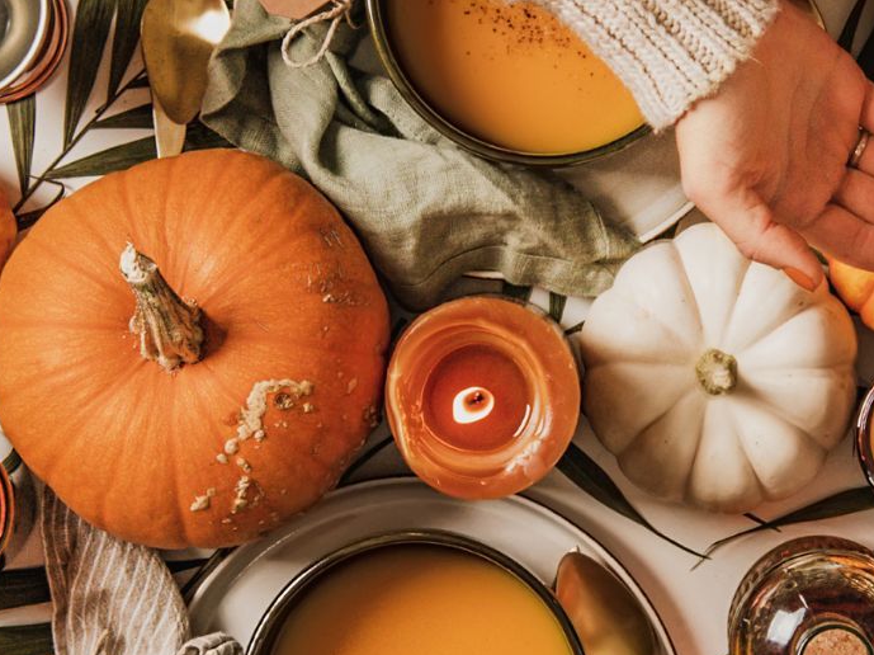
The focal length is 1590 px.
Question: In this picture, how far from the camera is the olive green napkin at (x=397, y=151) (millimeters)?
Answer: Roughly 743 mm from the viewpoint.

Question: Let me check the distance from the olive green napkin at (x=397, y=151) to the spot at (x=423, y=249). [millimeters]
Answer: I'd say 47 mm.

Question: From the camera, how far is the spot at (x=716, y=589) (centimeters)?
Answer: Depth: 76.6 cm.

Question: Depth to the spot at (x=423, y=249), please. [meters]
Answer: 0.748 m.

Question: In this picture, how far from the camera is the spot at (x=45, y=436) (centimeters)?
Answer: Its depth is about 72.1 cm.

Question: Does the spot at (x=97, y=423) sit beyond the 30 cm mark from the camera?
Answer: yes

